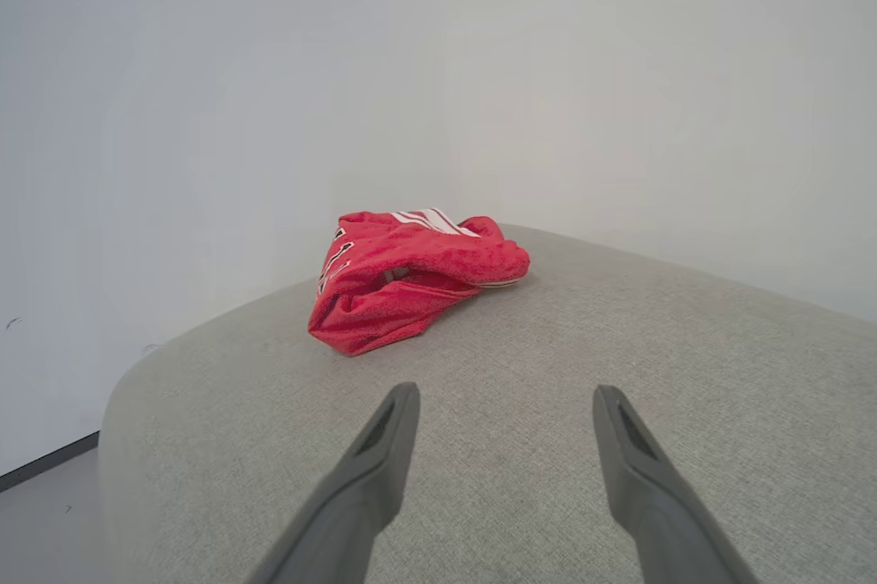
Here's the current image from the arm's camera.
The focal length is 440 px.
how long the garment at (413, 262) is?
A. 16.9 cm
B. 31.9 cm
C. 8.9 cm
A
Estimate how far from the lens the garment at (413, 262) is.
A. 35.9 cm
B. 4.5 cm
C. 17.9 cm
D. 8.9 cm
A
